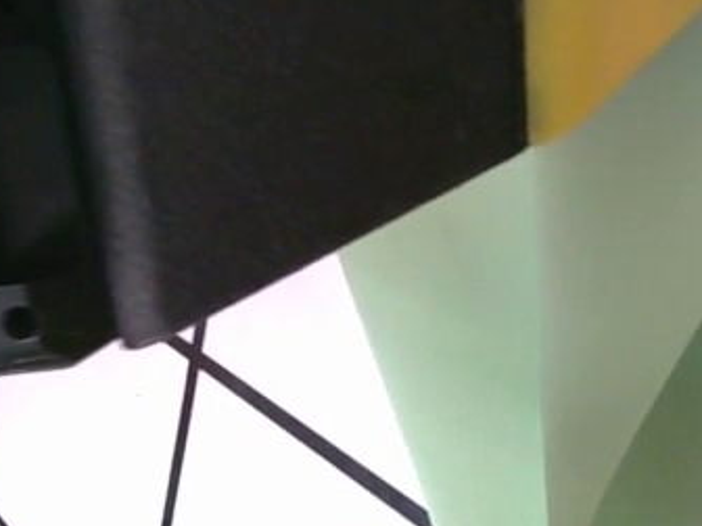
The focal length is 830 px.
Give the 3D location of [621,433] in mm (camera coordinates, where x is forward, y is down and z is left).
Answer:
(117, 24, -38)

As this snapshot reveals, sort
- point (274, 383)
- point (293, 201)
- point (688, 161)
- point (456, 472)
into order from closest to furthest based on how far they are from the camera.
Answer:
1. point (293, 201)
2. point (688, 161)
3. point (456, 472)
4. point (274, 383)

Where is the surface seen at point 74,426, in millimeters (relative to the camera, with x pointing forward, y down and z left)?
(223, 45, 77)

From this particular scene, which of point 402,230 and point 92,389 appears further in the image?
point 92,389

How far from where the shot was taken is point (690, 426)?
0.361 ft

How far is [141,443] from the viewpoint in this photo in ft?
0.656

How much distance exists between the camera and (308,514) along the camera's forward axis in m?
0.161

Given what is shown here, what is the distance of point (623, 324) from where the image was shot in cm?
11.5

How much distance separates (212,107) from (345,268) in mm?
99

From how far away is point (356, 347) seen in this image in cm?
14.9

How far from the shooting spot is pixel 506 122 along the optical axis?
0.211 ft

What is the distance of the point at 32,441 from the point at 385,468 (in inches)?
5.53

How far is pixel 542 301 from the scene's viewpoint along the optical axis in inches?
4.86

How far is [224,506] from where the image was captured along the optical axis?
17.9 centimetres

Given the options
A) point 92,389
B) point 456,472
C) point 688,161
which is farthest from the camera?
point 92,389

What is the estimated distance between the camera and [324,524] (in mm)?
158

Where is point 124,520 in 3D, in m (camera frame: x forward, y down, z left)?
(0.208, 0.067, 0.059)

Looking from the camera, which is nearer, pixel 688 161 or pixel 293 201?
pixel 293 201

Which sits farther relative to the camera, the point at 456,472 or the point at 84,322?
the point at 456,472

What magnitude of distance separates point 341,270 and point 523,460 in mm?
46

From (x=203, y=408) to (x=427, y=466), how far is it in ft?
0.202

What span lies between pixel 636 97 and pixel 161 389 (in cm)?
12.6

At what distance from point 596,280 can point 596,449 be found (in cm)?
2.4
